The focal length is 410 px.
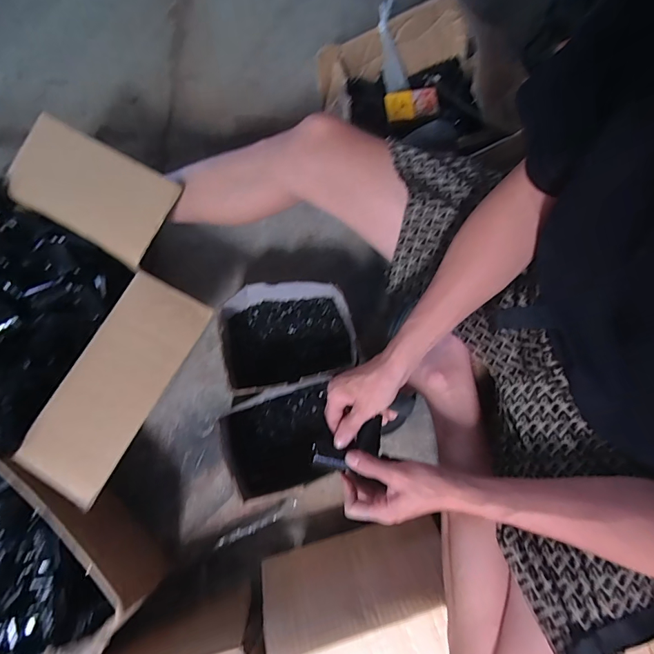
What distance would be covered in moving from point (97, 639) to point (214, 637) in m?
0.141

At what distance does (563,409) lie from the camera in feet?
1.474

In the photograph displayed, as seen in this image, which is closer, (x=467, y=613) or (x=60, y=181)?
(x=467, y=613)

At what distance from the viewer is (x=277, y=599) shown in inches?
21.39

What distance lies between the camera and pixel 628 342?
0.352 meters

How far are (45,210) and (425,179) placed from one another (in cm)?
55.5

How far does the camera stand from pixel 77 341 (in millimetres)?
575

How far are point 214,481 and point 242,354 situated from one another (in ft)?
0.700

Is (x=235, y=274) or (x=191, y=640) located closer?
(x=191, y=640)

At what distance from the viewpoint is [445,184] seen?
50.5 cm

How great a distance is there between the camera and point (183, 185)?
0.625m

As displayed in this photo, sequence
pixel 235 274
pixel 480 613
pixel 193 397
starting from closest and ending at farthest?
pixel 480 613
pixel 193 397
pixel 235 274

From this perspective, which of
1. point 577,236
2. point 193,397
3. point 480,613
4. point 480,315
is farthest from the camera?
point 193,397

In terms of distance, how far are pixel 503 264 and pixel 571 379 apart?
138 mm

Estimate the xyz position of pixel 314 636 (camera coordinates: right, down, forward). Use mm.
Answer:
(-16, 383, 502)

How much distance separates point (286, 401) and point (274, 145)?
1.300 ft

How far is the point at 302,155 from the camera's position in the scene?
55.5 centimetres

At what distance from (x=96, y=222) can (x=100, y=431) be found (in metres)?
0.303

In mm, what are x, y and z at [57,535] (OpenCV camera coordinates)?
(-355, 275, 535)

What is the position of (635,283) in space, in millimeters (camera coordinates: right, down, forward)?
(247, -35, 325)

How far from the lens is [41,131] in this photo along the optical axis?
0.593 meters

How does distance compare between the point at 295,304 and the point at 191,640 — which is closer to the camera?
the point at 191,640

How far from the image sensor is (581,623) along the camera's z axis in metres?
0.395
